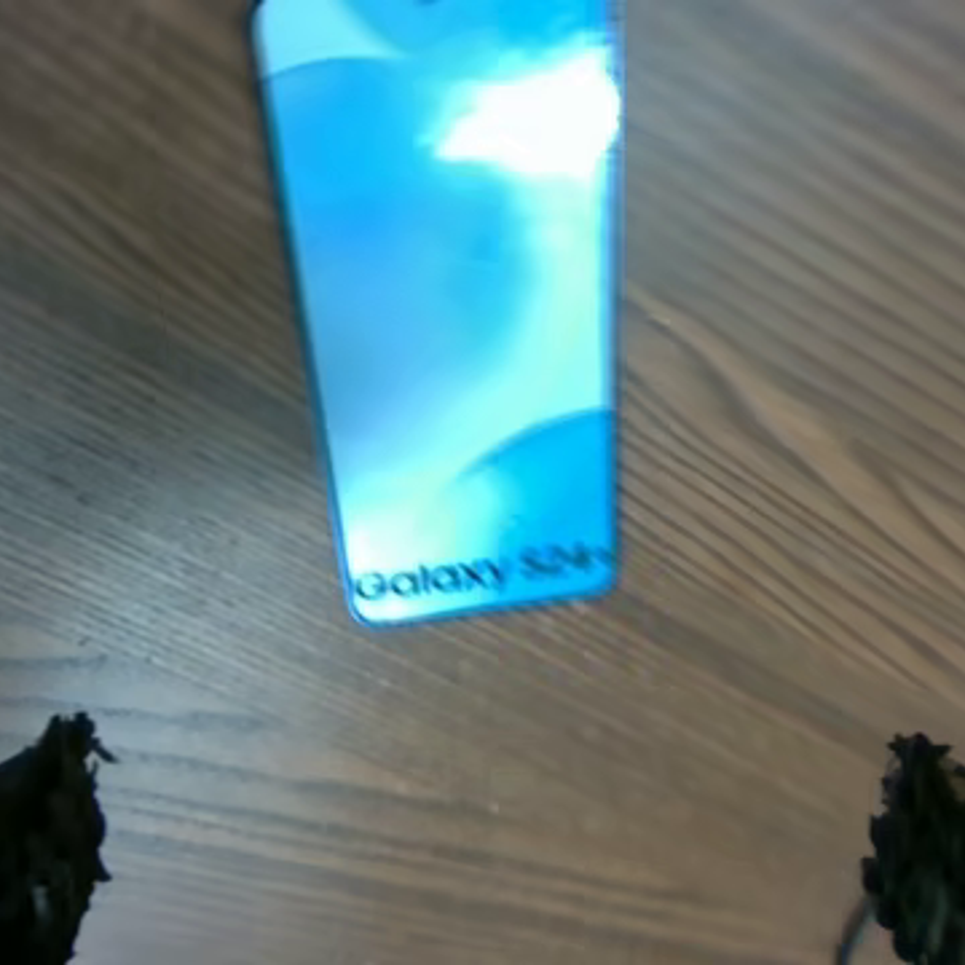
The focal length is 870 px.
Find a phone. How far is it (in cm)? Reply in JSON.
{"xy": [443, 296], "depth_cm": 20.5}
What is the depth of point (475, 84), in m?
0.187
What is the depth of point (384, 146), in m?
0.189
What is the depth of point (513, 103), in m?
0.190
